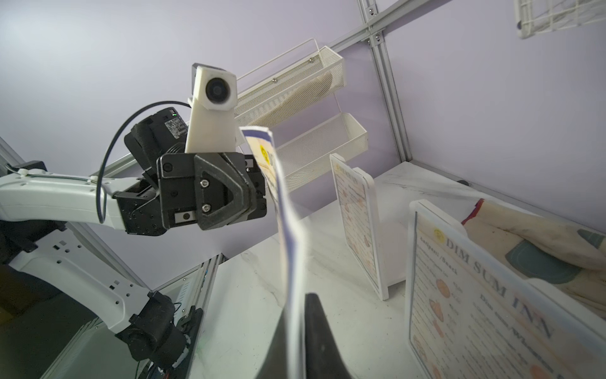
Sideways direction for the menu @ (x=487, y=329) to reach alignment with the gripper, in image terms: left.
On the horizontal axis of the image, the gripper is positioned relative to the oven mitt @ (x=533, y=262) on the left.
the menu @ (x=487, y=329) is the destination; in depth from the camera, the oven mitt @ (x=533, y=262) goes closer
